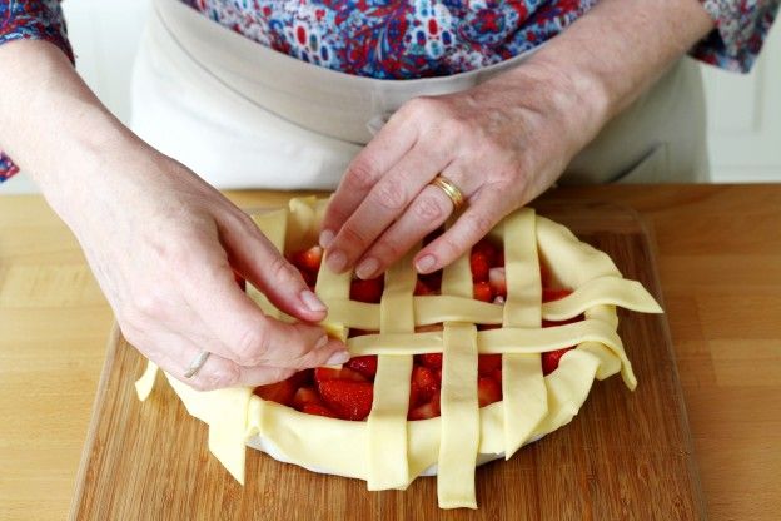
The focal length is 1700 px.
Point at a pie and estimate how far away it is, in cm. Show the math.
Pixel: (433, 360)
Edges: (140, 397), (651, 299)
Span in the image = √((651 - 140)² + (397 - 299)²) = 520 px
True span ≈ 26.9 cm
Depth = focal length × true span / span in the image = 1700 × 26.9 / 520 = 87.9 cm
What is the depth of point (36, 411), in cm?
92.5
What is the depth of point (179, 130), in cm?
106.4
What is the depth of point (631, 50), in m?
0.985
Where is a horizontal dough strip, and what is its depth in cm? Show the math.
Pixel: (496, 312)
Edges: (328, 317), (651, 297)
Span in the image = √((651 - 328)² + (317 - 297)²) = 324 px
True span ≈ 17.3 cm
Depth = focal length × true span / span in the image = 1700 × 17.3 / 324 = 90.8 cm
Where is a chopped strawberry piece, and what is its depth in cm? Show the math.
Pixel: (348, 397)
Edges: (319, 387), (371, 405)
Span in the image = √((371 - 319)² + (405 - 387)²) = 55 px
True span ≈ 2.8 cm
Depth = focal length × true span / span in the image = 1700 × 2.8 / 55 = 86.5 cm
